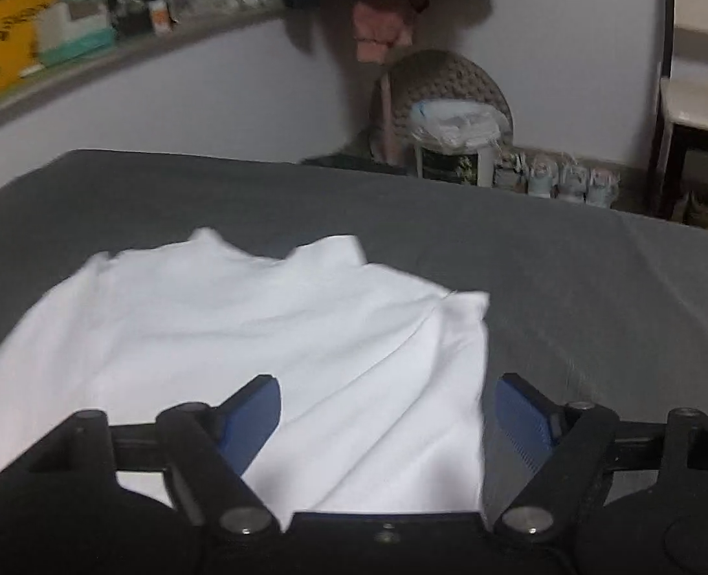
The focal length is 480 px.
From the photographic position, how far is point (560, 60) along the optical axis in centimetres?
121.0

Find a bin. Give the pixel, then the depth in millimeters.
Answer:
[457, 144], 1285 millimeters

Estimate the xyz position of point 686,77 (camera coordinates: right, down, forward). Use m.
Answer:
(0.909, -0.582, 1.010)

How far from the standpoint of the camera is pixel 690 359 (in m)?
0.186

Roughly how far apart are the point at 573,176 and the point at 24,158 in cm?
141.9

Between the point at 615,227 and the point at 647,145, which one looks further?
the point at 647,145

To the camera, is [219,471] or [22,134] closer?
[219,471]

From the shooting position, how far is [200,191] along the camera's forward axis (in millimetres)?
403

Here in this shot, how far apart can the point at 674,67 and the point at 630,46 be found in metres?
0.142

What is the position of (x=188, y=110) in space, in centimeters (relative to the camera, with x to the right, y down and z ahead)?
(-36.7, -38.1, 96.4)

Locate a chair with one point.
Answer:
(702, 103)

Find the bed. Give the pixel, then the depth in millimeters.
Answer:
[636,273], 237 millimeters

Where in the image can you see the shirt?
(224, 337)

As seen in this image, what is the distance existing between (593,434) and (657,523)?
0.092ft

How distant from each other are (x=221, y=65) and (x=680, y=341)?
107.5 cm

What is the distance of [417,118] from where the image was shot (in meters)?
1.301

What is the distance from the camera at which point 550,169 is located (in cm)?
137.3

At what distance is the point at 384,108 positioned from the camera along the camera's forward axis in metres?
1.428

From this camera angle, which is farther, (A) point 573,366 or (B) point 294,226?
(B) point 294,226

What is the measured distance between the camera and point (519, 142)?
142.8 cm

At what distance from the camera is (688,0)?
856mm
